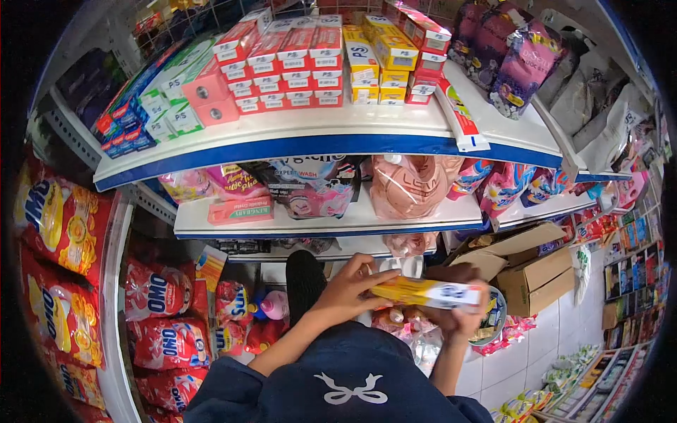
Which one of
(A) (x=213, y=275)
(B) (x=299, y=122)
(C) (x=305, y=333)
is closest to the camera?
(B) (x=299, y=122)

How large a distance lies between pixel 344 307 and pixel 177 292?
66.3cm

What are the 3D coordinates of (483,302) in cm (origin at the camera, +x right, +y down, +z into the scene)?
(19.5, 12.7, 24.7)

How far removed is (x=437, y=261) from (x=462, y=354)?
2.703 ft

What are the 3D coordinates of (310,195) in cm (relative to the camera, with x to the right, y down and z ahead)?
(-7.1, -3.4, 42.4)

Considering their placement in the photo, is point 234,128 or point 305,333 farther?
point 305,333

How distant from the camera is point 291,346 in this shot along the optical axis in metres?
0.28

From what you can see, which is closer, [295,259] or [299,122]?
[299,122]

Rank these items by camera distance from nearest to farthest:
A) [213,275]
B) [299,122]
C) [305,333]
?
[299,122] → [305,333] → [213,275]

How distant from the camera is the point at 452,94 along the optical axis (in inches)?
8.78

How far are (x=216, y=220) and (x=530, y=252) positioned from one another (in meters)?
1.67

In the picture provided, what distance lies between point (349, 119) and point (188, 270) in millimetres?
859

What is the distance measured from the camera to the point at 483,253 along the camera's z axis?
0.85 metres

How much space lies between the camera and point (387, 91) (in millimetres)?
215

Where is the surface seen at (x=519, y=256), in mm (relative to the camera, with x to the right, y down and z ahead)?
(1084, 271, 1025)

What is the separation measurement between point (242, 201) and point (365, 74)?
0.43 meters

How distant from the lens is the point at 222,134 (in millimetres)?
218

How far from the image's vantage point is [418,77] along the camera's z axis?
7.59 inches

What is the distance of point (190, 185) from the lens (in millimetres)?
457

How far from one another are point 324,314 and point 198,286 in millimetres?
733

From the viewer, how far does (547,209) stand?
0.52 meters

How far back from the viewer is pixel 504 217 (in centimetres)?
55.8
